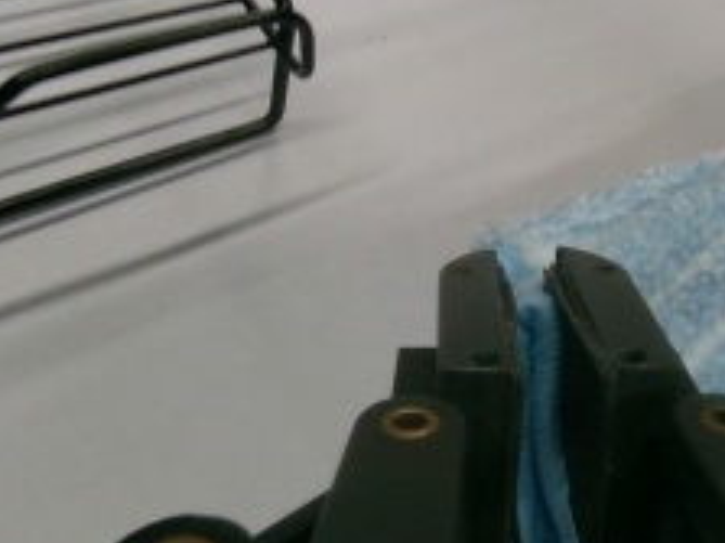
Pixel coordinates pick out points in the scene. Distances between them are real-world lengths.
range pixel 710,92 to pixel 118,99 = 8.1 inches.
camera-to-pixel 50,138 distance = 7.7 inches.
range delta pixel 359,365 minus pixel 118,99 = -1.4 inches.
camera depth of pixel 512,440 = 3.0 inches.
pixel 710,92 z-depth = 9.9 inches.
